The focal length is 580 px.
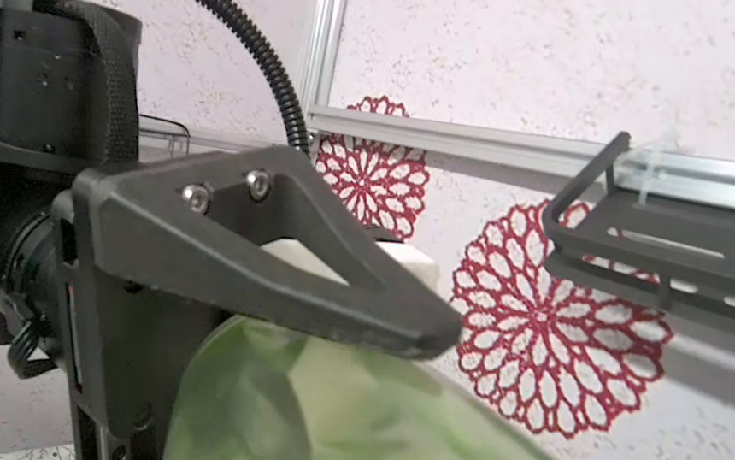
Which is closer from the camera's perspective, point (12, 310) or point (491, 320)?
point (12, 310)

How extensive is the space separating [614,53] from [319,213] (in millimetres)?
500

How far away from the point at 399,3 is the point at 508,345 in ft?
1.343

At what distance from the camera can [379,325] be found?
0.118 metres

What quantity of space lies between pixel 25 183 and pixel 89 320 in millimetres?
100

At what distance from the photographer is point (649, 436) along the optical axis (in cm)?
53.7

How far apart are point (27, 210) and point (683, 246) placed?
43.7cm

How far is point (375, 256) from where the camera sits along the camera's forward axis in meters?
0.140

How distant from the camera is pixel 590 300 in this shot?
57.9 cm

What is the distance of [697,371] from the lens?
51.9 cm

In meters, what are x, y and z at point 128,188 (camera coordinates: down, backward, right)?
(-0.009, -0.124, -0.055)

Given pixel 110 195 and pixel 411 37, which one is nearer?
pixel 110 195

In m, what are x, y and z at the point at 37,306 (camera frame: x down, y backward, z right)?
(0.024, -0.176, -0.113)

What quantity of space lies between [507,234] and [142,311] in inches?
20.81

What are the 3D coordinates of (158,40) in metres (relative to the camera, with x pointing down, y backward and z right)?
(-0.217, -0.674, -0.257)

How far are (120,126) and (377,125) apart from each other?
55.1 cm

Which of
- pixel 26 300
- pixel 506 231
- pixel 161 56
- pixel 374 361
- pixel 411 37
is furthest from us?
pixel 411 37

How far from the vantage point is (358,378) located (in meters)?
0.114

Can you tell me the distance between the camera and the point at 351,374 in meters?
0.115

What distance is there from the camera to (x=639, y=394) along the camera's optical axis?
54.4 cm

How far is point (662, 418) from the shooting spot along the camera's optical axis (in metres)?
0.533

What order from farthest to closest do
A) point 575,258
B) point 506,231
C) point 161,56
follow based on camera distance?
point 161,56 > point 506,231 > point 575,258
